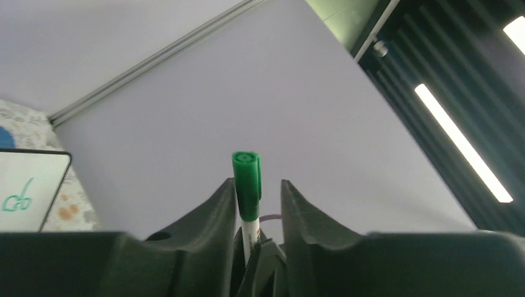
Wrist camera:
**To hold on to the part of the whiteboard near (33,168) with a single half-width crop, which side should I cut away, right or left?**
right

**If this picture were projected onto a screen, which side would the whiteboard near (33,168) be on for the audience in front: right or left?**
left

